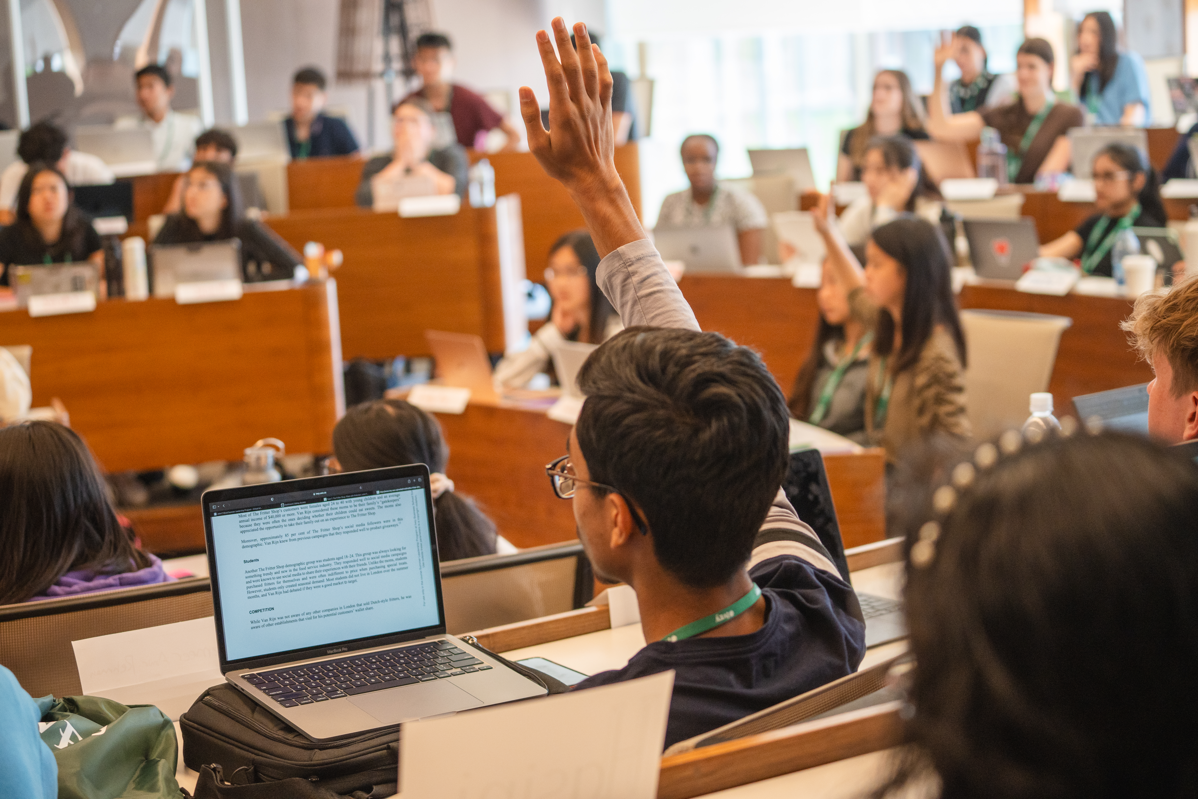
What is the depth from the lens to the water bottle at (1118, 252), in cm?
406.6
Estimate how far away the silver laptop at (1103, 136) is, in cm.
513.7
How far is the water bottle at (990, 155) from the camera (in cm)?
569.5
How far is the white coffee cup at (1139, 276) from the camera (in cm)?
382.4
